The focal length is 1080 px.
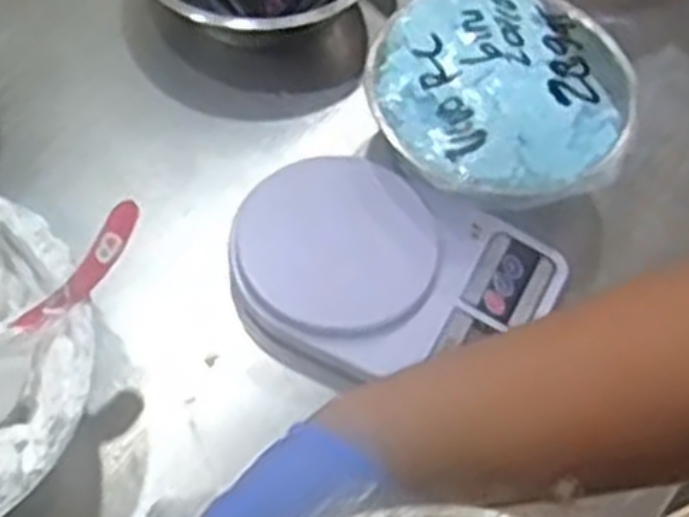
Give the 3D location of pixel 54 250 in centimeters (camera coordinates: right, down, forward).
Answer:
(-16.6, -0.5, 60.0)

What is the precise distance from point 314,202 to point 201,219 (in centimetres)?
8.7

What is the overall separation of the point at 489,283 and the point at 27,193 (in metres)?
0.317

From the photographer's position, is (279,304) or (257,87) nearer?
(279,304)

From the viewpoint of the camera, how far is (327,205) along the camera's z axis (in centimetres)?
69.6

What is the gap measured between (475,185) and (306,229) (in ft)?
0.350

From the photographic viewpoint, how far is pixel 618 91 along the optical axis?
0.729 m

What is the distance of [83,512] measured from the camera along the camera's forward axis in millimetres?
618

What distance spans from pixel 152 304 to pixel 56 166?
5.13 inches

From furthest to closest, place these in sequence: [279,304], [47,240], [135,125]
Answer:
[135,125] > [279,304] > [47,240]

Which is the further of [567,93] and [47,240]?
[567,93]

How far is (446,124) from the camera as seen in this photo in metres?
0.685

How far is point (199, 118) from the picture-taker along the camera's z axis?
772 mm

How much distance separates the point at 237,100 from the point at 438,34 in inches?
6.26

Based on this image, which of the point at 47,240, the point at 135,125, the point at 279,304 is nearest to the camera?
the point at 47,240

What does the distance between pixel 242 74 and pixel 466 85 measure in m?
0.184

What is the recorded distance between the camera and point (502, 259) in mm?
702

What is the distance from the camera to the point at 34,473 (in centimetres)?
53.3

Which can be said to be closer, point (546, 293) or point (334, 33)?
point (546, 293)

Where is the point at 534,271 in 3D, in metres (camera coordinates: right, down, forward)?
(0.117, 0.009, 0.706)

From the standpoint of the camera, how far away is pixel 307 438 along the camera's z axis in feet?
1.228

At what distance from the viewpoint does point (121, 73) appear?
0.774m

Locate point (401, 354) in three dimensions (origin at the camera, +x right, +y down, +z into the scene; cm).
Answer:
(3.2, 5.8, 66.8)
